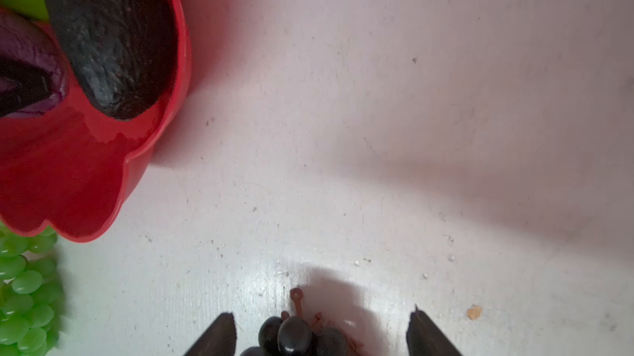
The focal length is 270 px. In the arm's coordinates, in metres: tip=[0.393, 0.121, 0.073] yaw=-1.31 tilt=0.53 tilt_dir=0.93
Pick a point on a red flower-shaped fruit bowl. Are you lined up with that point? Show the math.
Red flower-shaped fruit bowl: at (60, 164)
Where the gripper would land: (364, 263)
Error right in the picture ≈ -0.236 m
Error up in the picture ≈ 0.049 m
Picture right, in the arm's axes = (cos(yaw), sin(yaw)) = (cos(-1.31), sin(-1.31)) = (0.258, -0.966)
Picture up, in the arm's axes = (-sin(yaw), cos(yaw)) = (0.966, 0.258)
Move = error right × picture right + error up × picture up = -0.236 × (0.258, -0.966) + 0.049 × (0.966, 0.258) = (-0.014, 0.241) m
New position = tip + move = (0.393, 0.121) + (-0.014, 0.241) = (0.379, 0.362) m
Length of the move = √((-0.014)² + 0.241²) = 0.241 m
Lined up (within 0.02 m)? 0.241 ≥ 0.02, so no
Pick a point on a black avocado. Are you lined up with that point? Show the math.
Black avocado: at (110, 16)
Where the gripper would land: (364, 263)
Error right in the picture ≈ -0.123 m
Error up in the picture ≈ 0.123 m
Picture right, in the arm's axes = (cos(yaw), sin(yaw)) = (cos(-1.31), sin(-1.31)) = (0.258, -0.966)
Picture up, in the arm's axes = (-sin(yaw), cos(yaw)) = (0.966, 0.258)
Move = error right × picture right + error up × picture up = -0.123 × (0.258, -0.966) + 0.123 × (0.966, 0.258) = (0.087, 0.151) m
New position = tip + move = (0.393, 0.121) + (0.087, 0.151) = (0.480, 0.272) m
Length of the move = √(0.087² + 0.151²) = 0.174 m
Lined up (within 0.02 m)? 0.174 ≥ 0.02, so no
